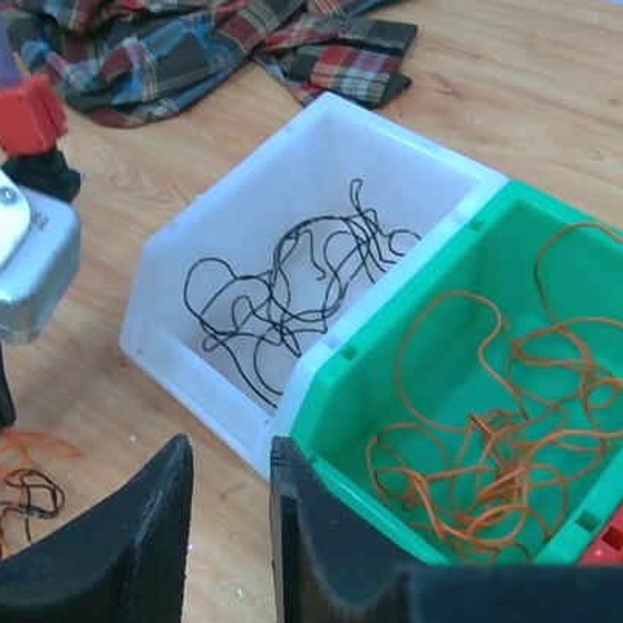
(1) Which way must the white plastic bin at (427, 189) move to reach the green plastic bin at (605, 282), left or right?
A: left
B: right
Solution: B
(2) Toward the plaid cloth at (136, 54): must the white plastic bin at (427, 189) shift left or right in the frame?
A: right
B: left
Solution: B
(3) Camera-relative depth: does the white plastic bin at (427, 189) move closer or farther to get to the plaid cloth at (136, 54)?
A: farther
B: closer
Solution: A
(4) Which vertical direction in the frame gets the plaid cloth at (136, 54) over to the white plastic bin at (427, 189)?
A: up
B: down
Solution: B
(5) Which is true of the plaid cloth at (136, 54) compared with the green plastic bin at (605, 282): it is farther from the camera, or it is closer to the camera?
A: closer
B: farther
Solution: B
